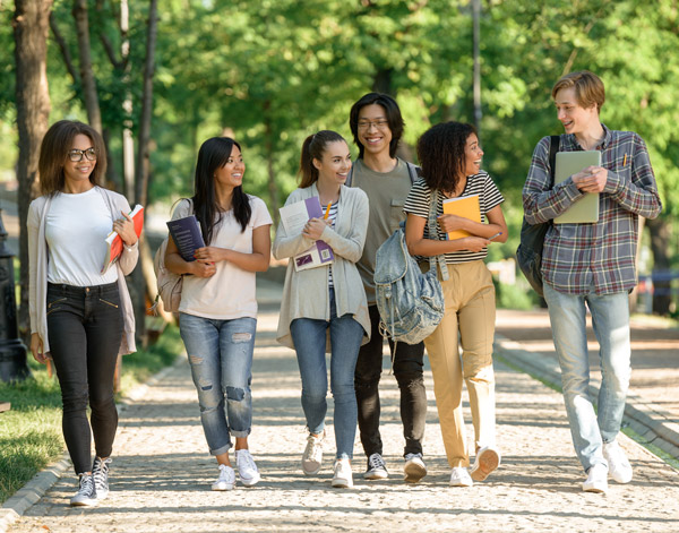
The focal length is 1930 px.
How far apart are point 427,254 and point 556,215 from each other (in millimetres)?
732

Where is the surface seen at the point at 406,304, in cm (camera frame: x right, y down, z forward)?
(35, 20, 1013)

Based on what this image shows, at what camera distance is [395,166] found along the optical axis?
1127cm

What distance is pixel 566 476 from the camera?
1103 cm

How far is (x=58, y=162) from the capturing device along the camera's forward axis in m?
10.4

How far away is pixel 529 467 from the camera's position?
38.1ft

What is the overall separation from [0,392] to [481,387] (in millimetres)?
7173

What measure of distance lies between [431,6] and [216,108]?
13.6 metres

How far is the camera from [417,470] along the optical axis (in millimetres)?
10634

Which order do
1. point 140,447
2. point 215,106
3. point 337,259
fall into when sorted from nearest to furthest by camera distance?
1. point 337,259
2. point 140,447
3. point 215,106

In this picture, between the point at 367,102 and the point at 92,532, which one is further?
the point at 367,102

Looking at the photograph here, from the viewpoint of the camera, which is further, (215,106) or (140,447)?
(215,106)

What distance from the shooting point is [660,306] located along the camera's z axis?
56029 millimetres

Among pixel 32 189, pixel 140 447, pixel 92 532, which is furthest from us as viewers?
pixel 32 189

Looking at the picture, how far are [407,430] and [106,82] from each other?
16.5 m

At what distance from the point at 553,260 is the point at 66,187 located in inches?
107

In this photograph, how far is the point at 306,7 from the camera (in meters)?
42.4

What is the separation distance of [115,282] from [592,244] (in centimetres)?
261

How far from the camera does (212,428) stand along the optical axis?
35.5ft

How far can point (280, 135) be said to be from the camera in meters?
55.8

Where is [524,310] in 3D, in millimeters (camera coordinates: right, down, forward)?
(4612, 1100, 48137)

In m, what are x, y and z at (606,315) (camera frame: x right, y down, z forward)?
(1.46, 0.27, 10.55)

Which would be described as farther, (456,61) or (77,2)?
(456,61)
